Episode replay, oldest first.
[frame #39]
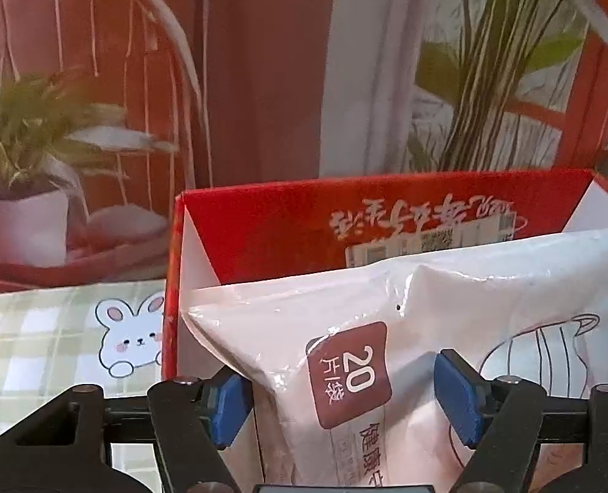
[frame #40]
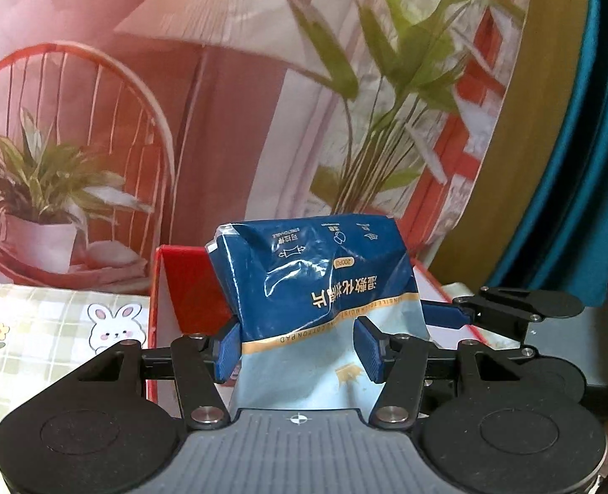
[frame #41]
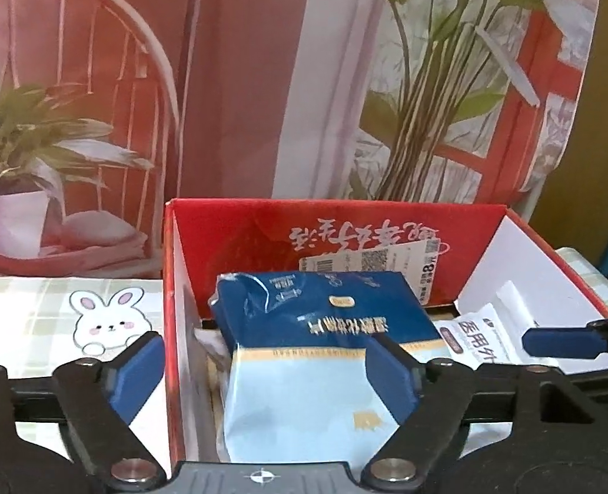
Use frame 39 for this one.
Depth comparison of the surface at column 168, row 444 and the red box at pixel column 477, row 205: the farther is the red box at pixel column 477, row 205.
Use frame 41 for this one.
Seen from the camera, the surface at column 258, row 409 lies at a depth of 0.200 meters.
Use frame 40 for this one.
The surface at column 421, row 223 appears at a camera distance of 0.553 meters.
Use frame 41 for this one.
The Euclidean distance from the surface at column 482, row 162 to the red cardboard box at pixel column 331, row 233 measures 0.313 meters.
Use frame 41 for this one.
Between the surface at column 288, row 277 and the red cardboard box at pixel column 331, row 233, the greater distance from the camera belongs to the red cardboard box at pixel column 331, row 233.
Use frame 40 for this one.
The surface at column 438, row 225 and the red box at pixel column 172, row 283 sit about 0.470 meters from each other.
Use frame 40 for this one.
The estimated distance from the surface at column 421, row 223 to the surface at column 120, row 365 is 0.554 meters.
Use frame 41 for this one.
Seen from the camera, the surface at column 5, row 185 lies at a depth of 0.394 meters.
